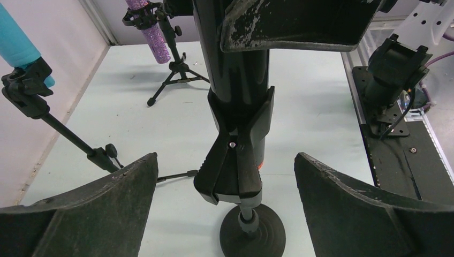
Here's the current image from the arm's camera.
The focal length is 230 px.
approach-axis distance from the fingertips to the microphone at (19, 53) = 139 millimeters.
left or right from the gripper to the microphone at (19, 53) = Left.
